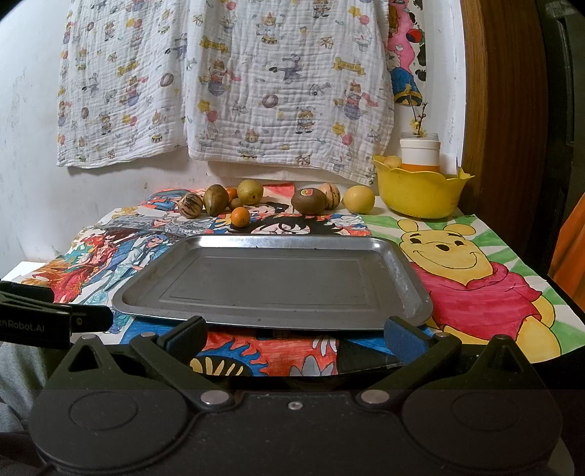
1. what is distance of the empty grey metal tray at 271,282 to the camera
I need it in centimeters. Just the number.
29.6
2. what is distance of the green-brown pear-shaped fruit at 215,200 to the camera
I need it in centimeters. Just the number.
49.4
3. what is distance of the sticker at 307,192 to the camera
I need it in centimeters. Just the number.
48.9
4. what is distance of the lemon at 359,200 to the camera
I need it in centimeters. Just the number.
49.5
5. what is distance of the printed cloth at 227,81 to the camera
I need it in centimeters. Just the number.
50.6
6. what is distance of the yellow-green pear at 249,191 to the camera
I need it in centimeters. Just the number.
54.0
